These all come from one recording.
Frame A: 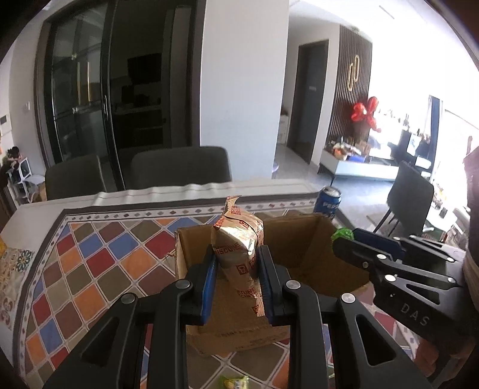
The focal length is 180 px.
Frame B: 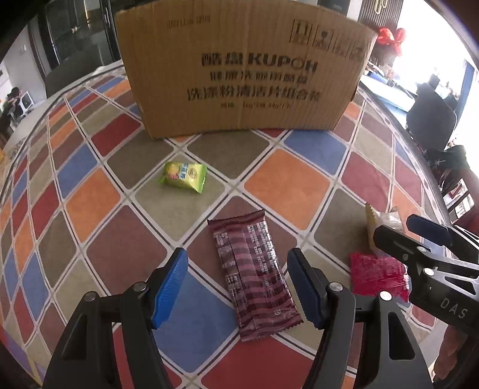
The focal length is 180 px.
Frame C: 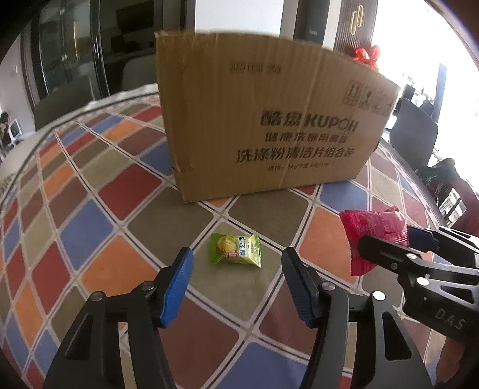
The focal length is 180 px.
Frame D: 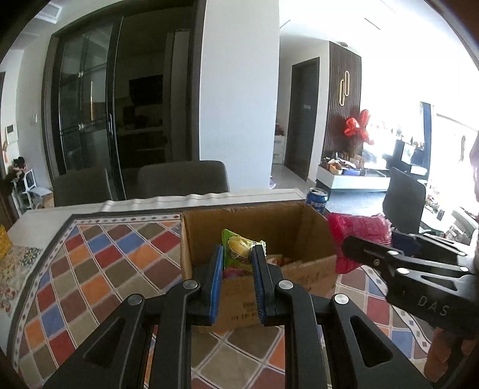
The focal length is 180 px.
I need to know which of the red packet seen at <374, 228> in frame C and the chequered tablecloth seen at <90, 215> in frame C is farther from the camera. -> chequered tablecloth
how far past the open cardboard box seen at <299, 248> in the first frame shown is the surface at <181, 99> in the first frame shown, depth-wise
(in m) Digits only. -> 0.878
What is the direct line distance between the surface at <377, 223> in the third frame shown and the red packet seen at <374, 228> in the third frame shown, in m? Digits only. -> 0.005
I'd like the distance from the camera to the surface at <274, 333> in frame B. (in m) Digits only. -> 0.105
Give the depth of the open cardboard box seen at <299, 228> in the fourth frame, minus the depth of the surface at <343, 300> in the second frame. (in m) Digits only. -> 0.298
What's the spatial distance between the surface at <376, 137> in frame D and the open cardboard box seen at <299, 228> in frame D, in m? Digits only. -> 3.213
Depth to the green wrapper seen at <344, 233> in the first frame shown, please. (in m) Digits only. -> 0.139
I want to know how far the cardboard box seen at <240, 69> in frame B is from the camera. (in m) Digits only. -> 0.125
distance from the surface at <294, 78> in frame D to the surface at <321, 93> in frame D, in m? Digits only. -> 0.987
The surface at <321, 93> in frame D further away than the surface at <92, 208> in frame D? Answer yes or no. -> Yes
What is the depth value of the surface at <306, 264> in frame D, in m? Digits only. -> 0.198
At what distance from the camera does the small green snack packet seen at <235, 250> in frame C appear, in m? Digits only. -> 0.138
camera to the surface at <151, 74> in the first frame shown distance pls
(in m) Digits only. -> 2.326
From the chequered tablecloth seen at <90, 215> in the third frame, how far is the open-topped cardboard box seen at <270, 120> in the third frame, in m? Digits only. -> 0.210
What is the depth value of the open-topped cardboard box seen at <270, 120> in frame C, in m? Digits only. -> 0.122
